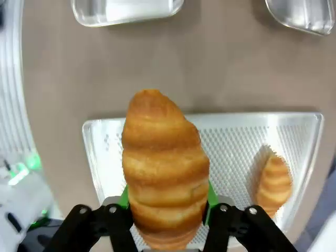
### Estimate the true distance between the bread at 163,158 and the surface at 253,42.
about 233 millimetres

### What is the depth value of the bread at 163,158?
about 95 millimetres

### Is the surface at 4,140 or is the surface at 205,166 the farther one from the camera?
the surface at 4,140

